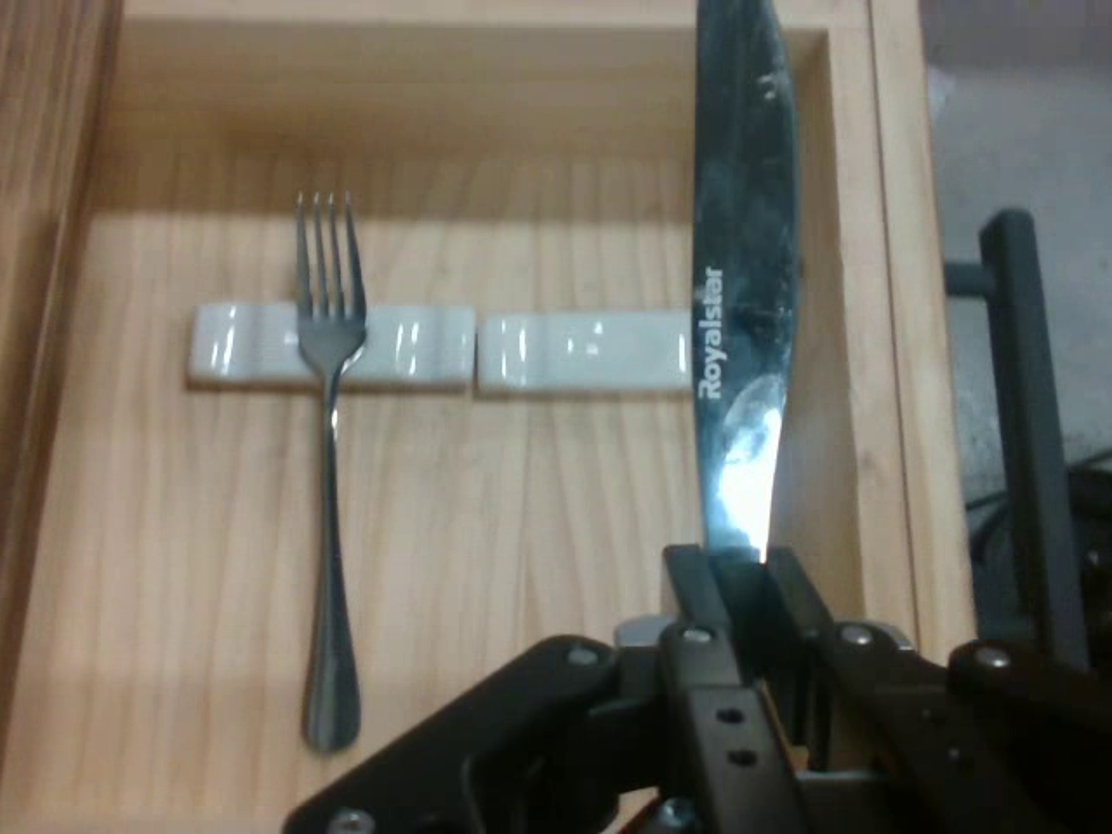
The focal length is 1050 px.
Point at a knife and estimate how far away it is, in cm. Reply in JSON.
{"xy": [747, 157], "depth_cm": 17.5}
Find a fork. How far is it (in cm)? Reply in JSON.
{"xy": [330, 317], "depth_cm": 43.2}
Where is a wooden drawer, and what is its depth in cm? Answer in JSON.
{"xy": [508, 139], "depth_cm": 45.4}
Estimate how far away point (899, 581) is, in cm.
31.3
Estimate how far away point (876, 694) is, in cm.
11.9
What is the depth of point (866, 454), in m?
0.33
